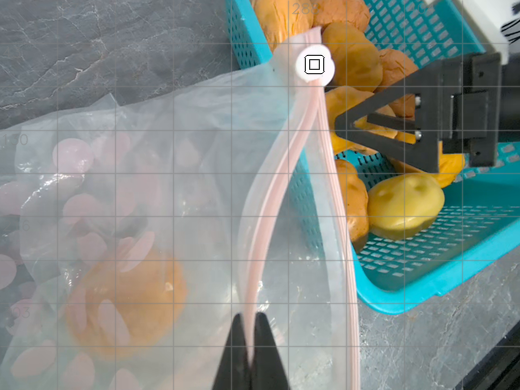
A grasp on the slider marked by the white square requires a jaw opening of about 0.018 m.
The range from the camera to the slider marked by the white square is 0.124 m.
